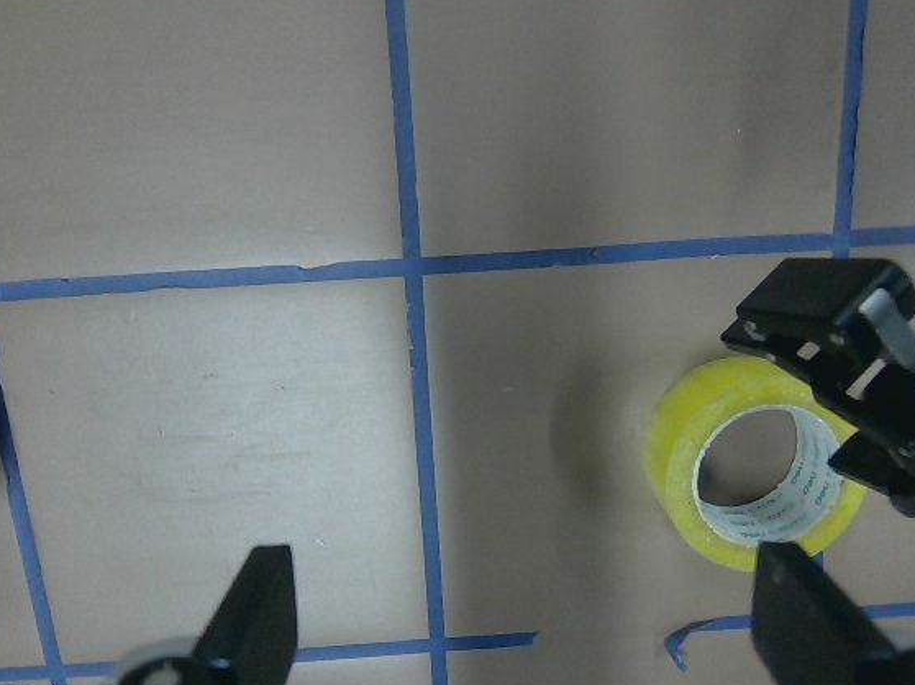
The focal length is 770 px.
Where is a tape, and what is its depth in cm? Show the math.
Position in the image: (812, 505)
Opposite edges: (672, 388), (827, 543)
Apparent size = √((827 − 672)² + (543 − 388)²) = 219 px
Real size ≈ 12.8 cm
Distance = focal length × real size / apparent size = 770 × 12.8 / 219 = 45.0 cm
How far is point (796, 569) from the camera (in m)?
0.129
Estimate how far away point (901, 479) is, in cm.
29.6
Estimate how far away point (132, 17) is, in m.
0.381
